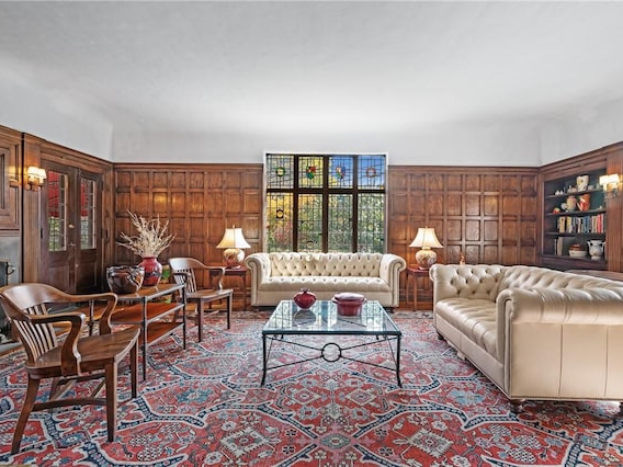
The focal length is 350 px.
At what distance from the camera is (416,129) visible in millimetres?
5784

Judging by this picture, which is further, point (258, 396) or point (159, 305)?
point (159, 305)

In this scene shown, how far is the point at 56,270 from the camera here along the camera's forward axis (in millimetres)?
5007

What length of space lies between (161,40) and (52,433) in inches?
122

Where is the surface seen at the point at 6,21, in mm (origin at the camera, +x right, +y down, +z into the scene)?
(-2506, -1746, 2977)

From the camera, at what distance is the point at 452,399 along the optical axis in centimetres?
241

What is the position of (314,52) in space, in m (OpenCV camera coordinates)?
(0.03, -1.72, 3.29)

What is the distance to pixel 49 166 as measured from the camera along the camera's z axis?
488 cm

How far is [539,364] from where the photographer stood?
218 centimetres

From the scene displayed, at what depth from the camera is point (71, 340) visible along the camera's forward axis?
1979mm

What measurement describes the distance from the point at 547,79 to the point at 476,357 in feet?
10.5

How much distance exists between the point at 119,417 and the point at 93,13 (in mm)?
3000

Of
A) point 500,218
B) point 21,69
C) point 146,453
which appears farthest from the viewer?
point 500,218

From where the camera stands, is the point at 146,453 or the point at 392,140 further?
the point at 392,140

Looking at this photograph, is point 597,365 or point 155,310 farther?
point 155,310

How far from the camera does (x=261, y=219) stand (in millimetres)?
6092

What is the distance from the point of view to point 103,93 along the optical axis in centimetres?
450

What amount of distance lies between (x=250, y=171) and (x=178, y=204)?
1386 millimetres

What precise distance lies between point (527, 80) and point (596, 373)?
317 cm

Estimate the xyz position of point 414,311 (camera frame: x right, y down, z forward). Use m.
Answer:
(1.54, 1.17, 5.13)

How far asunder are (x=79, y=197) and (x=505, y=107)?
20.9ft

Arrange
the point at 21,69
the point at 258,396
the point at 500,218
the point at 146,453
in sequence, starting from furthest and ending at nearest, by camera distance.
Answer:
the point at 500,218, the point at 21,69, the point at 258,396, the point at 146,453

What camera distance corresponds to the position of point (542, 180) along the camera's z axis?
575 cm
